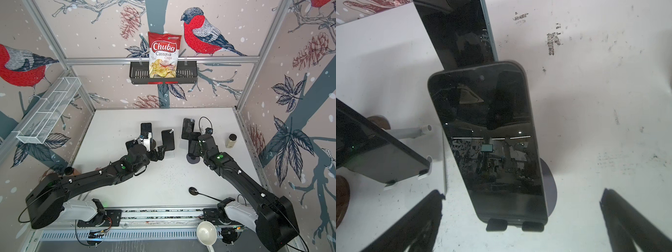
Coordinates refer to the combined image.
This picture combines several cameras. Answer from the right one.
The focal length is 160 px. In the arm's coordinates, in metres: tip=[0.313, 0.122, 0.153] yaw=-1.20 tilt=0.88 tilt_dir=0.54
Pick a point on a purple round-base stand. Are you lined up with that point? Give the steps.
Purple round-base stand: at (552, 188)
Where the gripper would land if lowered vertically: (533, 191)
Offset right in the picture ≈ 0.012 m
Offset up in the picture ≈ -0.004 m
Picture right, in the arm's axes = (cos(yaw), sin(yaw)) = (cos(-1.20), sin(-1.20)) = (0.362, -0.932)
Picture up, in the arm's axes = (-sin(yaw), cos(yaw)) = (0.932, 0.362)
Move = offset right * picture right + offset up * picture up = 0.012 * (0.362, -0.932) + (-0.004) * (0.932, 0.362) = (0.001, -0.013) m
Target = tip + move = (0.313, 0.122) + (0.001, -0.013) = (0.314, 0.109) m
Length of the move = sqrt(0.001^2 + (-0.013)^2) = 0.013 m
Lined up (within 0.02 m)? 0.013 < 0.02, so yes
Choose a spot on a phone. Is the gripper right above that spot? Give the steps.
Phone: at (490, 142)
Where the gripper would land if lowered vertically: (533, 191)
Offset right in the picture ≈ -0.029 m
Offset up in the picture ≈ 0.034 m
Picture right, in the arm's axes = (cos(yaw), sin(yaw)) = (cos(-1.20), sin(-1.20)) = (0.362, -0.932)
Picture up, in the arm's axes = (-sin(yaw), cos(yaw)) = (0.932, 0.362)
Move = offset right * picture right + offset up * picture up = -0.029 * (0.362, -0.932) + 0.034 * (0.932, 0.362) = (0.021, 0.039) m
Target = tip + move = (0.313, 0.122) + (0.021, 0.039) = (0.334, 0.161) m
Length of the move = sqrt(0.021^2 + 0.039^2) = 0.044 m
Lined up (within 0.02 m)? 0.044 >= 0.02, so no
